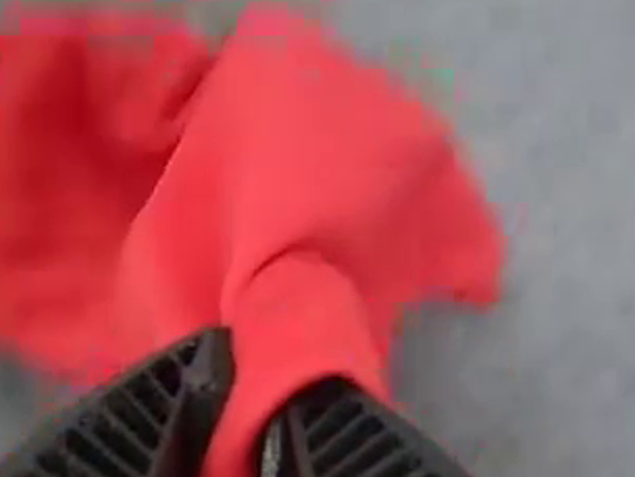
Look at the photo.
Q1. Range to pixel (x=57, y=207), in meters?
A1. Approximately 0.313 meters.

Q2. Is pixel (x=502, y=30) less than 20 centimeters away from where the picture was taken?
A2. No.

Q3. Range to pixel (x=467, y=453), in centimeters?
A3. Approximately 36.6 centimeters.

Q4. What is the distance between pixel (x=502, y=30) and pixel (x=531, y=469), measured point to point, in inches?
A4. Approximately 7.2 inches.

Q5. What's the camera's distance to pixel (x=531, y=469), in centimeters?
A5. Approximately 37.5 centimeters.

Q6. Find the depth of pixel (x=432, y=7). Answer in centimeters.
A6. Approximately 39.4 centimeters.

